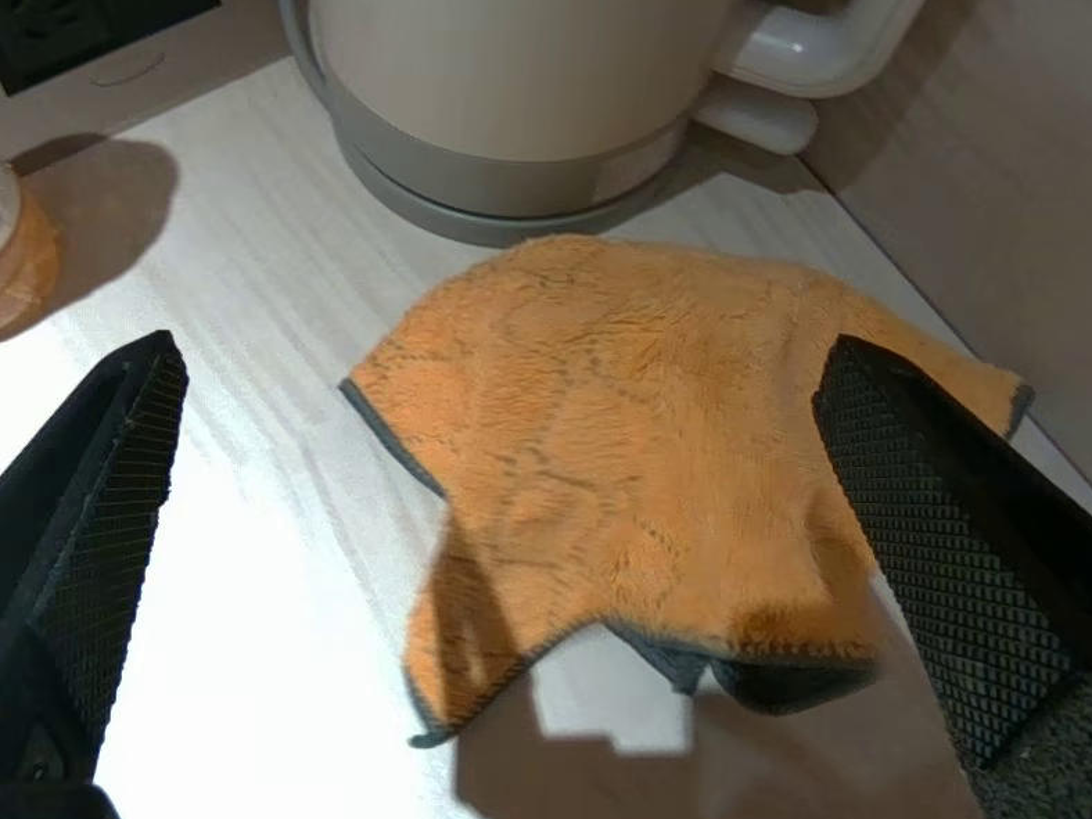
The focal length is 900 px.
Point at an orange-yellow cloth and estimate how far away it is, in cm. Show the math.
Position in the image: (589, 384)
Endpoints: (659, 246), (734, 659)
Span in the image = √((734 − 659)² + (659 − 246)²) = 420 px
Physical span ≈ 12.2 cm
Depth = focal length × physical span ÷ span in the image = 900 × 12.2 ÷ 420 = 26.1 cm
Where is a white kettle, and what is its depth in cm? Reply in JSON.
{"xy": [534, 24], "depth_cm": 23.3}
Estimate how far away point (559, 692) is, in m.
0.265
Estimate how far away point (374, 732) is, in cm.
26.3
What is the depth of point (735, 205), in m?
0.326
